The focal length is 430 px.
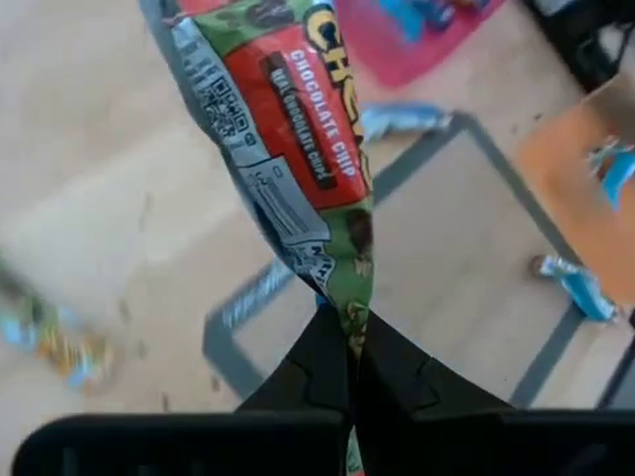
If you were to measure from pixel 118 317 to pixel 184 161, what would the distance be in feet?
0.461

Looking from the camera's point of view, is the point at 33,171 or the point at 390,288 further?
the point at 390,288

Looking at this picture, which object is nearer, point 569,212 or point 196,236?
point 196,236

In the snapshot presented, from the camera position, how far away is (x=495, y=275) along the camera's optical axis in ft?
1.594

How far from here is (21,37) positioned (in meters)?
0.332

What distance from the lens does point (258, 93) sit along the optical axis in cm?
7.9

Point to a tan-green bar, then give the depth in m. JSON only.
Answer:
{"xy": [17, 315], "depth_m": 0.270}

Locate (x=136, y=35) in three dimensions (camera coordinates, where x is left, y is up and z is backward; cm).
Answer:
(16.1, 18.1, -37.4)

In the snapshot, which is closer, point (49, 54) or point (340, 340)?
point (340, 340)

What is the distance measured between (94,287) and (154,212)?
0.075 m

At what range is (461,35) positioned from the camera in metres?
0.550

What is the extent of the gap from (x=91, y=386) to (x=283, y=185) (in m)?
0.289

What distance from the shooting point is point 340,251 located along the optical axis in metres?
0.091

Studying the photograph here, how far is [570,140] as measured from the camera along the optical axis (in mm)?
587

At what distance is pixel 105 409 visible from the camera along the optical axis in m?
0.298

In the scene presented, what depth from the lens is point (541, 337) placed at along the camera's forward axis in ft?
1.620

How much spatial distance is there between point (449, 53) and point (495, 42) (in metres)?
0.096

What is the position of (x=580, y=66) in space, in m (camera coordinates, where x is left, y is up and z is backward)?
(-0.376, 0.245, -0.628)
